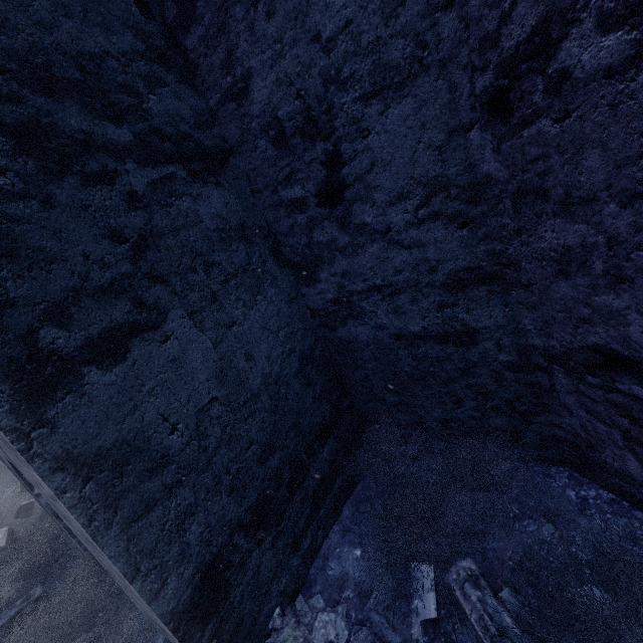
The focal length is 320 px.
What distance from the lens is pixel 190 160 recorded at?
8.87 ft

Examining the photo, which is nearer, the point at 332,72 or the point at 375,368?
the point at 332,72

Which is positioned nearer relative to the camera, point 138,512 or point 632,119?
point 632,119

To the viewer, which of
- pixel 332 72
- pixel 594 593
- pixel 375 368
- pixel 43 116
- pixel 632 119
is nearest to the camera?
pixel 632 119

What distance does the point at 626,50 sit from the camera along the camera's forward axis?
1.25 metres

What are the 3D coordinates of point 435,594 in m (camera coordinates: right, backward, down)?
(0.77, -2.18, 1.85)

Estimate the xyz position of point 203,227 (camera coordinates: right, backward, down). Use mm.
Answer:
(-983, -2676, -782)

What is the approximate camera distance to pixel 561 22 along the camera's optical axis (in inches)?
54.6

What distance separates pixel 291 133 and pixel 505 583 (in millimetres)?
3657

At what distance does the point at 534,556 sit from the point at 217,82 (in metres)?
4.33

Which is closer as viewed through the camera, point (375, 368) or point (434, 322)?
point (434, 322)

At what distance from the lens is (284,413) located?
2.95 m

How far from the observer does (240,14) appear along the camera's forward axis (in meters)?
2.46

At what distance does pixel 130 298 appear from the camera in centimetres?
214

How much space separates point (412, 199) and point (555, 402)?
6.27ft

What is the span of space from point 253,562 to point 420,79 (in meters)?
3.59

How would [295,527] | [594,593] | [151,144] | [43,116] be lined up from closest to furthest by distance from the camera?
1. [594,593]
2. [43,116]
3. [151,144]
4. [295,527]

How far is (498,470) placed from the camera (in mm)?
2613

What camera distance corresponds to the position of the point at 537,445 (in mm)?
2807

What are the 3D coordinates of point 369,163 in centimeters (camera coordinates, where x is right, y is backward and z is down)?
(37, -246, -121)

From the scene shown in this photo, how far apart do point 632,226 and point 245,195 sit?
2.81 metres

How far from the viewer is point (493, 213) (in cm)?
214

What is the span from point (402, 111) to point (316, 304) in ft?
6.08
